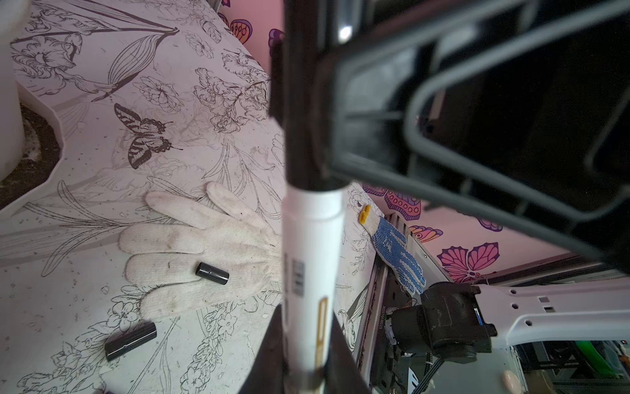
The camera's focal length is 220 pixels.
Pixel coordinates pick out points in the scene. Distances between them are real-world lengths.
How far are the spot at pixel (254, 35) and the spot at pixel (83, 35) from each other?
They're about 379 millimeters apart.
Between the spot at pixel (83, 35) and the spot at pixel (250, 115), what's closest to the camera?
The spot at pixel (83, 35) is nearer.
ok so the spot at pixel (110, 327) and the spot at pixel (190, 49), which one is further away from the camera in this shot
The spot at pixel (190, 49) is the farther one.
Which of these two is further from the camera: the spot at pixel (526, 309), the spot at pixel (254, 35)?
The more distant is the spot at pixel (254, 35).
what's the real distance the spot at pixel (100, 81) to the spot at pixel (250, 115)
That's roughly 221 millimeters.
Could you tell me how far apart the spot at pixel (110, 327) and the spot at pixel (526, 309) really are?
Looks like 444 millimeters.
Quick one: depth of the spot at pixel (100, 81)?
It's about 282 millimeters away.
